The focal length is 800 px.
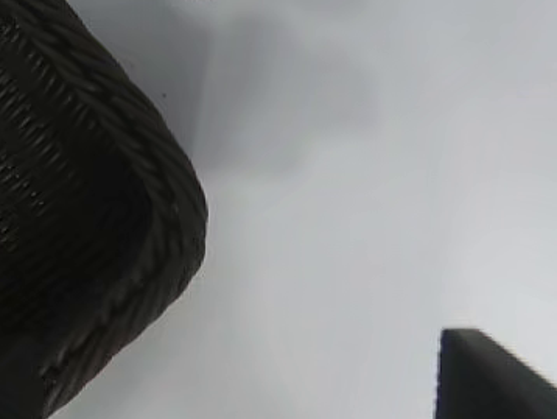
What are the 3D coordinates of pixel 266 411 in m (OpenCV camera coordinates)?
(-0.005, 0.078, 0.310)

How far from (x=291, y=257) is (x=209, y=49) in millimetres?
91

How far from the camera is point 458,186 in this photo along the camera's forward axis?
0.994 ft

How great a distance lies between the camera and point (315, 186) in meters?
0.312

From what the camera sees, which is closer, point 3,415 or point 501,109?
point 3,415

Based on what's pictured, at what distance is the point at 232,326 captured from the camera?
1.032ft

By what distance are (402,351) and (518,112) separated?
3.84 inches

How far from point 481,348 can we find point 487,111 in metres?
0.204

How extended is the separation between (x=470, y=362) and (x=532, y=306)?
0.198m

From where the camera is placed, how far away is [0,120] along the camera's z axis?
0.332m

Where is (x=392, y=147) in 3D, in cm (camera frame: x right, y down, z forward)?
(4.3, -2.4, 30.8)

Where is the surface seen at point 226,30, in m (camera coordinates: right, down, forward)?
(-0.021, -0.073, 0.322)

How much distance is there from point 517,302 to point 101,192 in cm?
16.5

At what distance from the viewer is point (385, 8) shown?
311mm

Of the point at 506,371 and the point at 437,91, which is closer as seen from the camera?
the point at 506,371

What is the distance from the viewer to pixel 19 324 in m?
0.325

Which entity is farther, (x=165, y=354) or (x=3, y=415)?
(x=165, y=354)

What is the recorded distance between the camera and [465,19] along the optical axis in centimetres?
30.6

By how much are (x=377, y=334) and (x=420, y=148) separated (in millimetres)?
72

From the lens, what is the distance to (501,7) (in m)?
0.304

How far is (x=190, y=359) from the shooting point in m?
0.317
